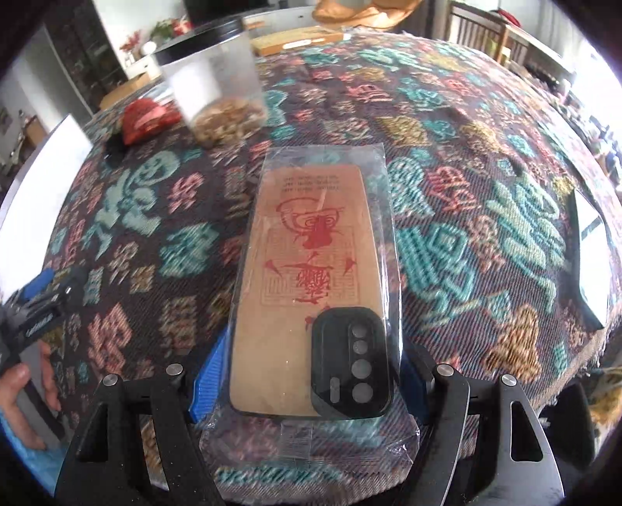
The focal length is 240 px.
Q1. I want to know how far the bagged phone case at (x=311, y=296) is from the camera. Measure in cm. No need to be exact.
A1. The bagged phone case at (x=311, y=296) sits about 10 cm away.

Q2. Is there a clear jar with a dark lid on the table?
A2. Yes, a clear jar with a dark lid stands near the back of the table.

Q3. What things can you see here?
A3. I can see a tan phone case in a clear bag, a clear jar with a dark lid, a red packet, a phone-like device, a patterned tablecloth and black gripper jaws.

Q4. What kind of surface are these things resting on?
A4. They are on a table covered with a dark woven cloth patterned with teal, red and tan characters.

